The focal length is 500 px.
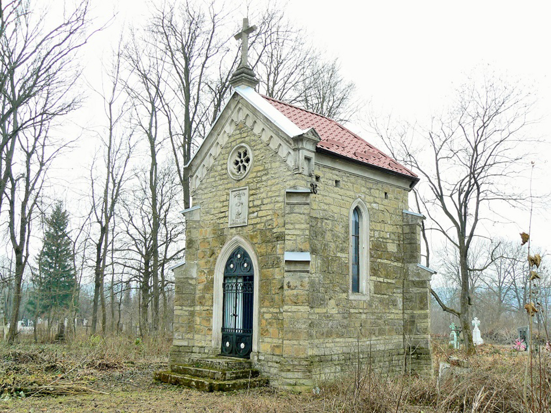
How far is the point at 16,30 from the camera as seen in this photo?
38.8 ft

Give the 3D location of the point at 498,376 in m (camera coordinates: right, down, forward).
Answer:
(3.59, 2.74, 7.98)

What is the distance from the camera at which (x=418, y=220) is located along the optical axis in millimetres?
13898

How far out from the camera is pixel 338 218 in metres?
12.1

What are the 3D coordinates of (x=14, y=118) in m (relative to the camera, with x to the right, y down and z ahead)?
(-10.60, -3.59, 20.11)

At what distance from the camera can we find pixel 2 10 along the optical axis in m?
10.7

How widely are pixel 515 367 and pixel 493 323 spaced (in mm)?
37080

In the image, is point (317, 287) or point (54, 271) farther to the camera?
point (54, 271)

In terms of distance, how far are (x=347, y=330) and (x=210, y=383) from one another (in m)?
3.45

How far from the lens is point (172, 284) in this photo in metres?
26.5

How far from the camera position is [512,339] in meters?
28.4

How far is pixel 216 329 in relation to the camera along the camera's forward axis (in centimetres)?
1262

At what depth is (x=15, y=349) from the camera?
56.8ft

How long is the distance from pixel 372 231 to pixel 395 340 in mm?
2953

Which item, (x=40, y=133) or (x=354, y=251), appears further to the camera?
(x=40, y=133)

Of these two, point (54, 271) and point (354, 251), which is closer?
point (354, 251)

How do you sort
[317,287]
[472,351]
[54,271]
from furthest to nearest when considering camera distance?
1. [54,271]
2. [472,351]
3. [317,287]

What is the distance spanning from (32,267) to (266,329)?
19.1 metres

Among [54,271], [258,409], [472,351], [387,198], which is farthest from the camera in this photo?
[54,271]

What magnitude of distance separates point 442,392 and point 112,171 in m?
21.6

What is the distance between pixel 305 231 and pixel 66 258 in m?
31.1

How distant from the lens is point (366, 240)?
12.8m

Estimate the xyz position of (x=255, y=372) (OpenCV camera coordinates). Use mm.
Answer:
(-455, 3770, 11258)
